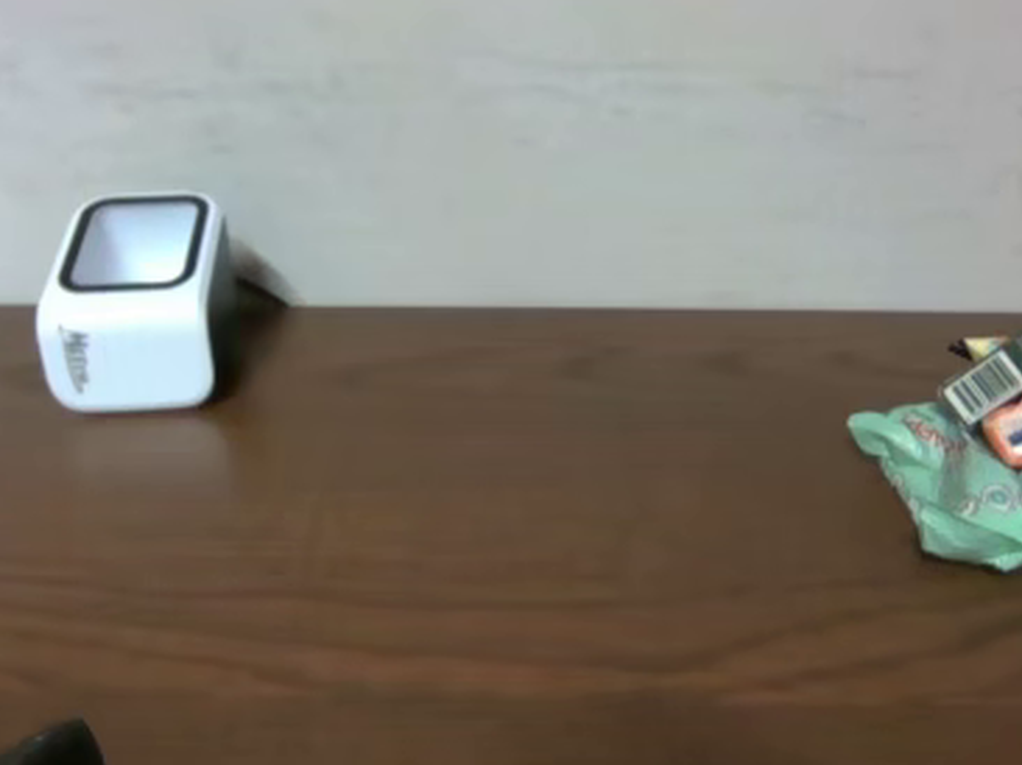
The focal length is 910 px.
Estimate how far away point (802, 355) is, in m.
0.554
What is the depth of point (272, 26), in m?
0.523
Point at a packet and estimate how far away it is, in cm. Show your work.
Pixel: (984, 520)
Endpoints: (941, 557), (1008, 468)
Size in the image = √((1008 − 941)² + (557 − 468)²) = 111 px
True size ≈ 4.7 cm
Depth = focal length × true size ÷ size in the image = 910 × 4.7 ÷ 111 = 38.5 cm
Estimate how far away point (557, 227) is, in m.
0.584
